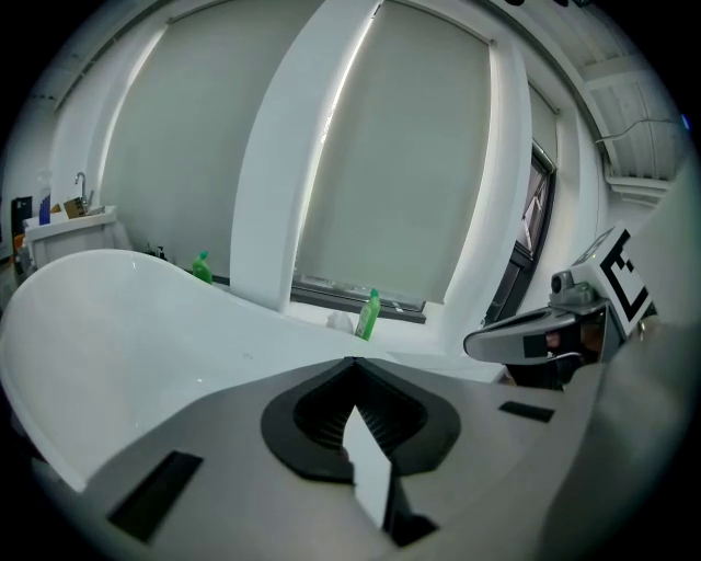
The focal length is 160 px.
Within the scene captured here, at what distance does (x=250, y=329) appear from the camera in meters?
0.479

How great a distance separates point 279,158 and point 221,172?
0.341m

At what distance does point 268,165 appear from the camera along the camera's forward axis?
0.413m

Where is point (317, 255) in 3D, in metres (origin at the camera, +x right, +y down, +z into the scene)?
(-0.144, -0.095, 0.677)

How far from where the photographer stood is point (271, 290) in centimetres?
53.7

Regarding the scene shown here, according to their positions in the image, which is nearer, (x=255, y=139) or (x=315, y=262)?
(x=255, y=139)

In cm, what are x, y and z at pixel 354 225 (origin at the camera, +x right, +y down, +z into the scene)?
(1.1, -21.5, 64.6)

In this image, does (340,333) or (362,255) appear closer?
(340,333)

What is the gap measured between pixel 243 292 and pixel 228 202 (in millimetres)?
386

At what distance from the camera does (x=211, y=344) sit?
18.69 inches

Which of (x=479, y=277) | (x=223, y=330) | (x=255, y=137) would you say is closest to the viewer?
(x=255, y=137)

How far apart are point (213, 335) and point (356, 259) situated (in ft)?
2.061

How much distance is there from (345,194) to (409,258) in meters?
0.379

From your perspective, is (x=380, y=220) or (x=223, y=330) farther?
(x=380, y=220)

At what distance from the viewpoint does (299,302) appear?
811 millimetres

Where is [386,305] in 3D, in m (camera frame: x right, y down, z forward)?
(0.206, 0.160, 0.968)

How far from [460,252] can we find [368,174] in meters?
0.556

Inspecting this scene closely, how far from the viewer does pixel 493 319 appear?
3.597 ft

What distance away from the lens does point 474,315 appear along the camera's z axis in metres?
0.623

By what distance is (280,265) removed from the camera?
20.21 inches

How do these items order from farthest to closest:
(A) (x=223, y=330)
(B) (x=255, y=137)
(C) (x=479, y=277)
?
(C) (x=479, y=277), (A) (x=223, y=330), (B) (x=255, y=137)

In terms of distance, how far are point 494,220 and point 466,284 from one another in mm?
312

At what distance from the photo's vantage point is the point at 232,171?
1.687 ft
